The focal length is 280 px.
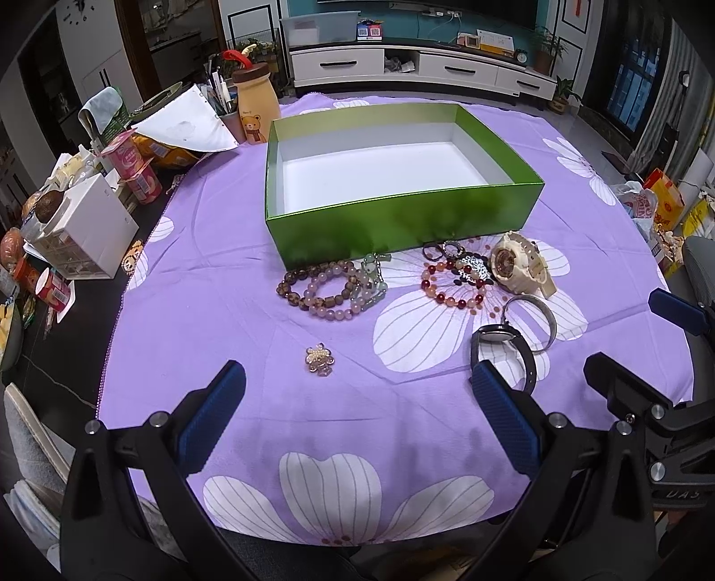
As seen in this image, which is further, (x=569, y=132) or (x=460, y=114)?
(x=569, y=132)

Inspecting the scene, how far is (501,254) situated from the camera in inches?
9.33

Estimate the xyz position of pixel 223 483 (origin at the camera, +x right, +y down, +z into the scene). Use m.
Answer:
(-0.107, 0.160, 0.157)

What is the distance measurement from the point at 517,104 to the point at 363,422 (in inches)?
95.90

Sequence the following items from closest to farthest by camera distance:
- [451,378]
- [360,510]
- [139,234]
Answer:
[360,510] < [451,378] < [139,234]

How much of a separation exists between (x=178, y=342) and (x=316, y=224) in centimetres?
17.7

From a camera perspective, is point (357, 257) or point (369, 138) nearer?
point (357, 257)

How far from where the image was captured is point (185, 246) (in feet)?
0.94

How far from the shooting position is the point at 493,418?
0.281 feet

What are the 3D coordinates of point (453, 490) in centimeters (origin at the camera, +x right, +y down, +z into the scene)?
(7.2, 15.5, 15.3)

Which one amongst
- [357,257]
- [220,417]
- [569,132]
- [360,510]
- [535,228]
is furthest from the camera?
[569,132]

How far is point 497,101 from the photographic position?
5.104 feet

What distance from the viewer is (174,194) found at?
344 millimetres

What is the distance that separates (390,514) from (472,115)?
1.475ft

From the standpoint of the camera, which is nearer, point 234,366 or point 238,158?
point 234,366

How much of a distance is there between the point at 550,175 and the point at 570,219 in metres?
0.11

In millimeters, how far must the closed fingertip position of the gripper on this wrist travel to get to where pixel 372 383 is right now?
86

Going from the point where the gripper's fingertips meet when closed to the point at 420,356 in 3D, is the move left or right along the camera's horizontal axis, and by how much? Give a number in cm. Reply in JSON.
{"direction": "right", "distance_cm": 5.2}

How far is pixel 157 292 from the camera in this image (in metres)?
0.25

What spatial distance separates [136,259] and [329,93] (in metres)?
1.78

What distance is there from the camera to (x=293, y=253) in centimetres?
23.8

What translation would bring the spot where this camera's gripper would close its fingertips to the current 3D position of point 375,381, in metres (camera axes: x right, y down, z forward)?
(0.015, 0.042, 0.074)

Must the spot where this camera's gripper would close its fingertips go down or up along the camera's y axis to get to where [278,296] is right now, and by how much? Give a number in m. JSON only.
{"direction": "up", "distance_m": 0.022}

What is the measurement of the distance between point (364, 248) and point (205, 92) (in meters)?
0.43

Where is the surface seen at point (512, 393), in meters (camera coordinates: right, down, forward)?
(0.055, 0.039, 0.080)

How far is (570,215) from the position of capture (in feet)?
0.99

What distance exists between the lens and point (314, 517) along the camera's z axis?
0.15 metres
